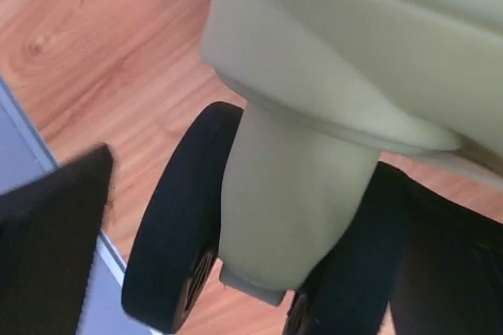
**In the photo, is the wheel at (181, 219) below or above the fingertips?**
below

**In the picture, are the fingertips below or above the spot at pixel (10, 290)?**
above

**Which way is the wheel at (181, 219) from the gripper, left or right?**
left

